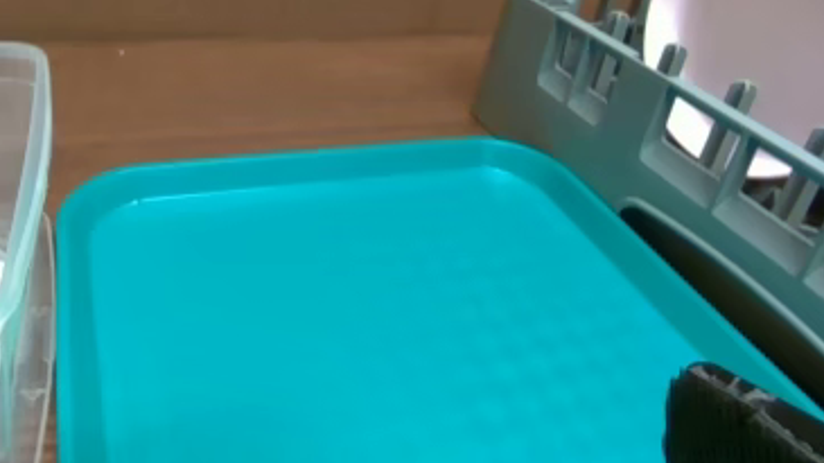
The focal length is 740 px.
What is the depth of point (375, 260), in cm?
38.0
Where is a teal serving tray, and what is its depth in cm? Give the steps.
Position in the image: (380, 335)
Edges: (59, 338), (743, 338)
Apparent size = 743 - 59 = 684 px
True size ~ 30.8 cm
Depth = focal length * true size / apparent size = 740 * 30.8 / 684 = 33.3 cm
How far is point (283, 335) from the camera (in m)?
0.329
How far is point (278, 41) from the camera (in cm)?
62.4
